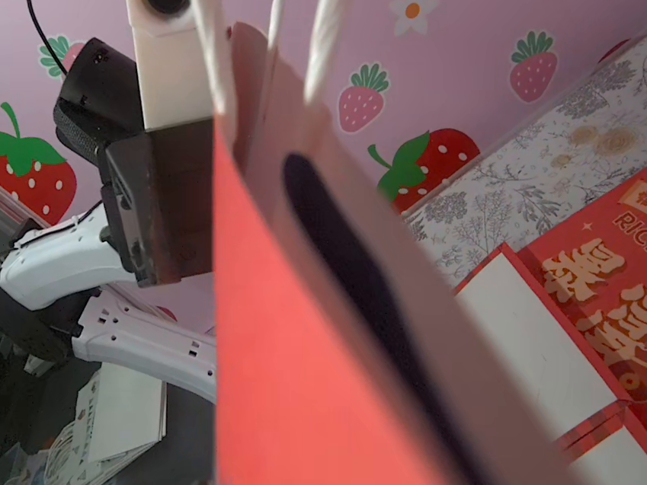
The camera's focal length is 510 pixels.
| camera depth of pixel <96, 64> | 0.271 m |
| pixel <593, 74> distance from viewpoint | 0.799 m |
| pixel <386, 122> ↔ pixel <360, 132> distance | 0.039 m |
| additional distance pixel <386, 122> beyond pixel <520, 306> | 0.196 m |
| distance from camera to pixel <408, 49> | 0.723 m |
